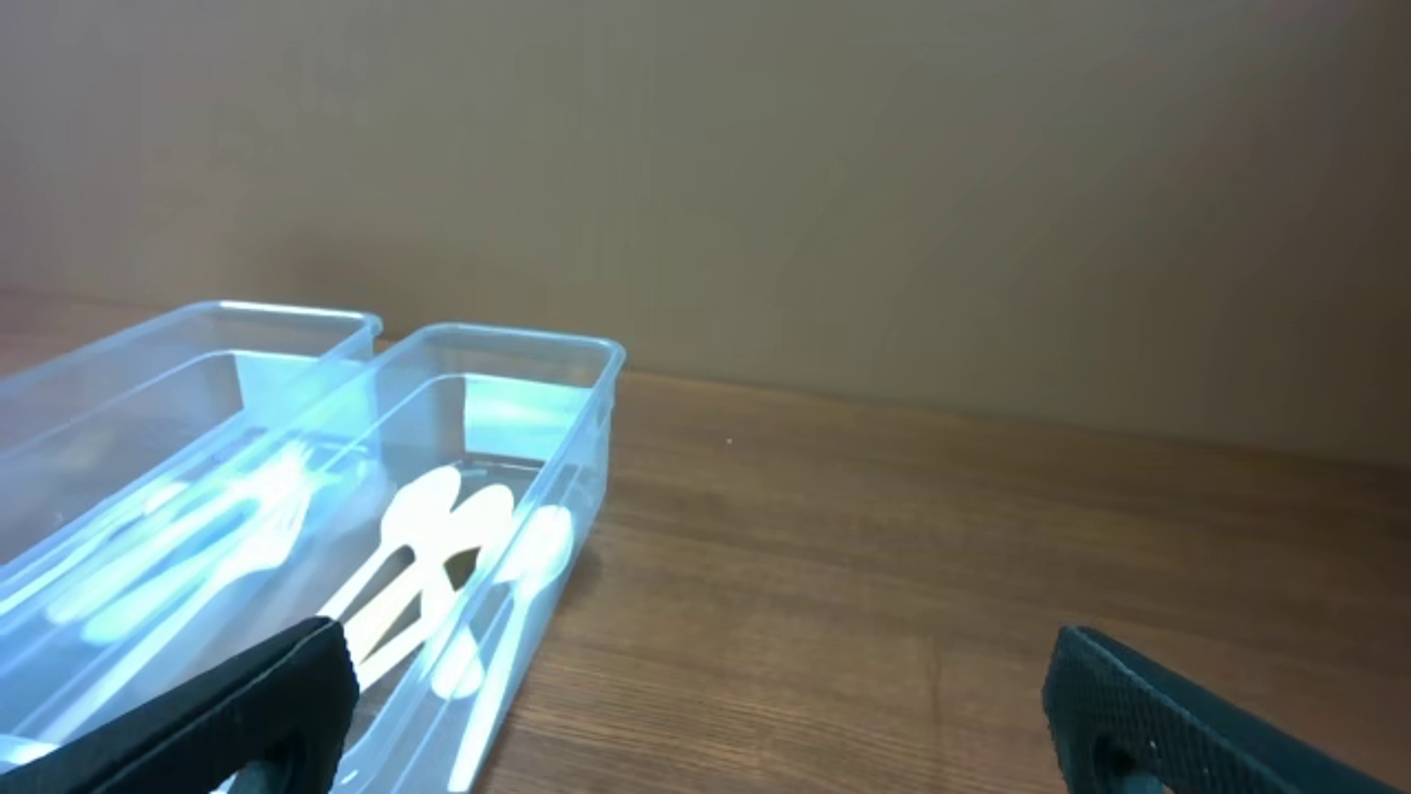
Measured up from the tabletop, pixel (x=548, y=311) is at 4.3 cm.
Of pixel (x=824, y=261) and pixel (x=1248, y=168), pixel (x=1248, y=168) is higher.
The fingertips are 18.7 cm off the tabletop.
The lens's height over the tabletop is 25.8 cm.
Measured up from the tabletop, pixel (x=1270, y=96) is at 26.6 cm.
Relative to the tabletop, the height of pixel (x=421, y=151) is 17.3 cm.
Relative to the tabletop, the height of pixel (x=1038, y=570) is 0.0 cm.
